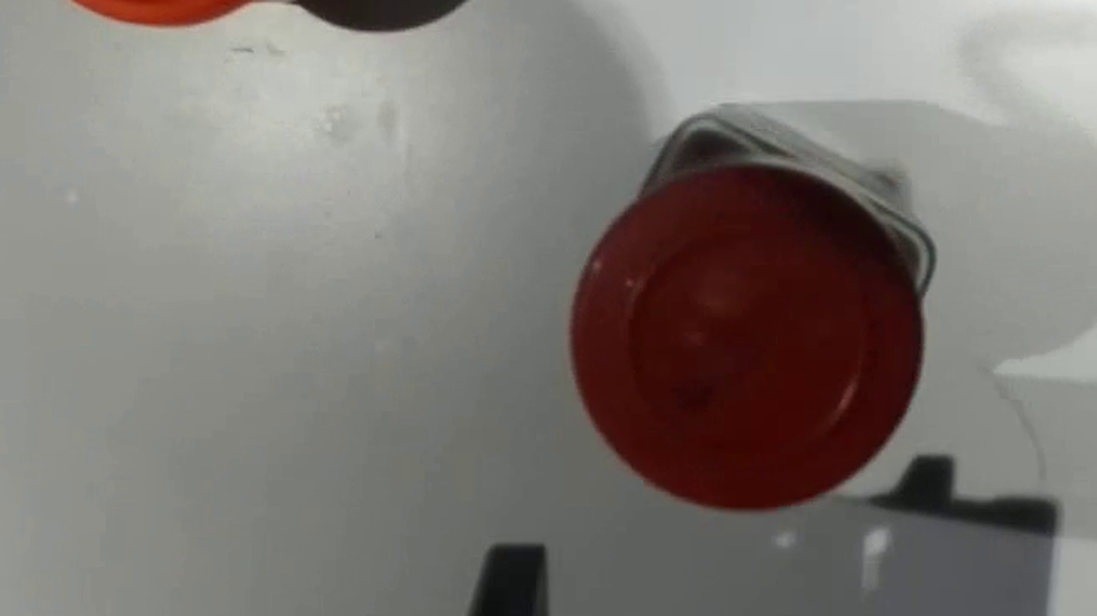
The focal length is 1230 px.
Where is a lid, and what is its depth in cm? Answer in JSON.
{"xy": [745, 323], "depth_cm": 14.9}
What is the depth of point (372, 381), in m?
0.27
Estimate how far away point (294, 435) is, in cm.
27.8
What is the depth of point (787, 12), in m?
0.24
